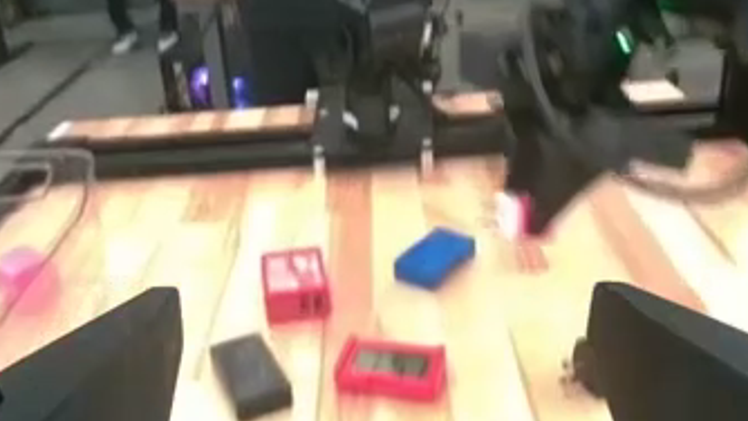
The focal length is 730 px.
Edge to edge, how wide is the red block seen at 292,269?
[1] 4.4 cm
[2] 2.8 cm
1
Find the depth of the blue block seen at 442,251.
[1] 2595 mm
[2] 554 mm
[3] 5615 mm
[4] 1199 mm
2
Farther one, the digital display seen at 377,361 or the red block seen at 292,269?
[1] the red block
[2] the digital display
1
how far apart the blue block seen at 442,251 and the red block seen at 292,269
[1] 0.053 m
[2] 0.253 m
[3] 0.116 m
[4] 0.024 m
3
